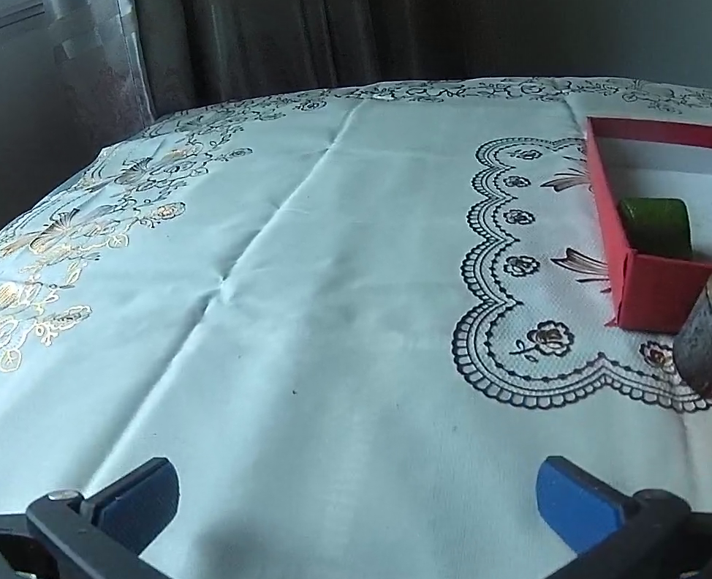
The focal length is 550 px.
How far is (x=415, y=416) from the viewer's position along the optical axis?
0.179 m

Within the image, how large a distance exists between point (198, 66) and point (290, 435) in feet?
2.216

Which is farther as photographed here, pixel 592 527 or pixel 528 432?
pixel 528 432

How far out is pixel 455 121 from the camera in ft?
1.445

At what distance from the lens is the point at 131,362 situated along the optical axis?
0.742 feet

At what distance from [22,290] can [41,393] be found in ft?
0.411

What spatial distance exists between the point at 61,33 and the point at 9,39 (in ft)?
0.289

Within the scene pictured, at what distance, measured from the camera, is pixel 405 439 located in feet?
0.563

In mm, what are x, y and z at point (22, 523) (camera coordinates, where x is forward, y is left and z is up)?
(83, 64, -43)

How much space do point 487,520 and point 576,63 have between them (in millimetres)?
1206

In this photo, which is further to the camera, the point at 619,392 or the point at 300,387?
the point at 300,387

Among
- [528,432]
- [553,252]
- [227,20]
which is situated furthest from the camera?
[227,20]

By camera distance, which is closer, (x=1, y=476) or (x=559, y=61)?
(x=1, y=476)

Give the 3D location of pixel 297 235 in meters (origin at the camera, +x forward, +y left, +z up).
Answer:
(0.300, 0.032, 0.030)

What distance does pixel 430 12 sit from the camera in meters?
1.154

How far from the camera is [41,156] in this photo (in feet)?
2.338

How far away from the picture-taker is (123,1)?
1.956 ft

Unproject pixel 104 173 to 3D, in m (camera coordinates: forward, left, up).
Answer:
(0.497, 0.250, 0.119)

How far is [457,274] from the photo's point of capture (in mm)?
248

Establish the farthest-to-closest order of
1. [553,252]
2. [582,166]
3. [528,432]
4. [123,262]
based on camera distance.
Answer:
1. [582,166]
2. [123,262]
3. [553,252]
4. [528,432]

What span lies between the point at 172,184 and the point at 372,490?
1.107 feet

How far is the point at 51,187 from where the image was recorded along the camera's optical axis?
73.3cm

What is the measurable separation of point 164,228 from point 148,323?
11.4 centimetres
